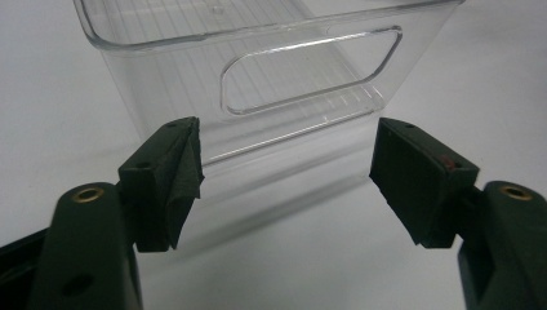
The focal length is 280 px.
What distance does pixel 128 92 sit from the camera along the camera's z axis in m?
0.090

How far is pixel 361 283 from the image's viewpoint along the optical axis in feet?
0.434

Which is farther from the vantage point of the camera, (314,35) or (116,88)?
(116,88)

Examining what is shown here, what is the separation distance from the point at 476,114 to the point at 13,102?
29.9 centimetres

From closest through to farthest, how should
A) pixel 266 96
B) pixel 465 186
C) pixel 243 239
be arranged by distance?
pixel 465 186 < pixel 243 239 < pixel 266 96

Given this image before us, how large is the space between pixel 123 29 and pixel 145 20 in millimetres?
17

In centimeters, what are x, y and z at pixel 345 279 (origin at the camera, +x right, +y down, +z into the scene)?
(3.4, 5.9, 13.2)

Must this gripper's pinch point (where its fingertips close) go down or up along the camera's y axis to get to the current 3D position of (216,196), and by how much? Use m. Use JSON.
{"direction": "down", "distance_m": 0.026}

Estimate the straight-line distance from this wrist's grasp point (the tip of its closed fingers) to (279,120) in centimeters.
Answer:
6.7

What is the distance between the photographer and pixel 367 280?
0.437 ft

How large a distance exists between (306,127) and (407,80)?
100mm

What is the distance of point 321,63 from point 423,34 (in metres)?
0.082

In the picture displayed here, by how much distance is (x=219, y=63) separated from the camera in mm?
94

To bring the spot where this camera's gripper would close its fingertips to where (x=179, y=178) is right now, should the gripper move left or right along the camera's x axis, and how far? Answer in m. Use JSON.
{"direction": "left", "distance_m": 0.034}

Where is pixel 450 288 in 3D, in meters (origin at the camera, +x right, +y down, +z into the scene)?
(0.088, 0.066, 0.138)

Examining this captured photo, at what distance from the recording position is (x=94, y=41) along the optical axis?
77 millimetres

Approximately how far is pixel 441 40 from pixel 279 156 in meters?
0.203

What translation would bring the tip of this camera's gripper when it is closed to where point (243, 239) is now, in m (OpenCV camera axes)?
(-0.019, 0.045, 0.026)

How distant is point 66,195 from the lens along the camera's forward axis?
7.2 centimetres

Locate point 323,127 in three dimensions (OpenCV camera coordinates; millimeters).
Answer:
(31, -18, 176)

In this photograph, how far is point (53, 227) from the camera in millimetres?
62

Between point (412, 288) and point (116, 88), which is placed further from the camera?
point (116, 88)

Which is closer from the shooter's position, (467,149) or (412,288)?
(412,288)

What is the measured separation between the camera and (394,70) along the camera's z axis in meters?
0.152

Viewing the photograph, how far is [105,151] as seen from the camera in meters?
0.146

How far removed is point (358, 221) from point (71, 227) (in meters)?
0.126

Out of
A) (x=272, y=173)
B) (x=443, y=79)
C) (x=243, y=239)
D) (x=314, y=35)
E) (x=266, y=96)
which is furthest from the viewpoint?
(x=443, y=79)
